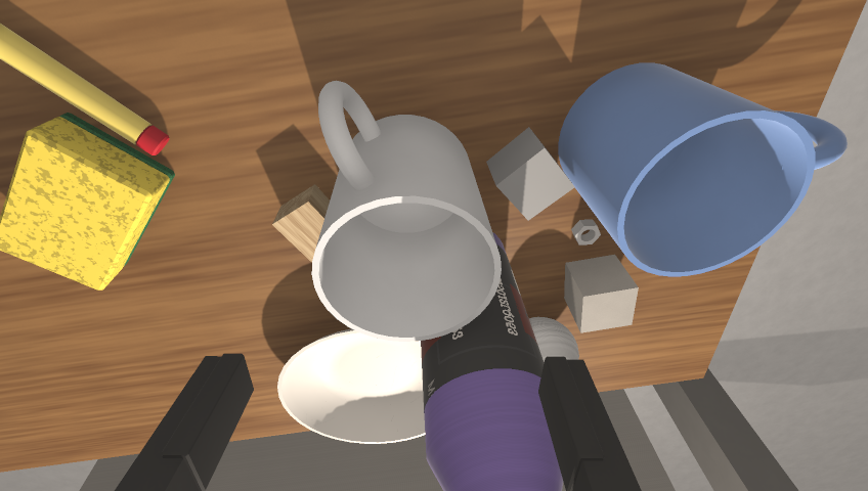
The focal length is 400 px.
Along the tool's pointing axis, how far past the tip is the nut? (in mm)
That'd be 167 mm.
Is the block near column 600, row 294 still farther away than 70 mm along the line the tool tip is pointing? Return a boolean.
True
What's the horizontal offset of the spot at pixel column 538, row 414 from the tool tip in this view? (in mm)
Probably 55 mm to the right.
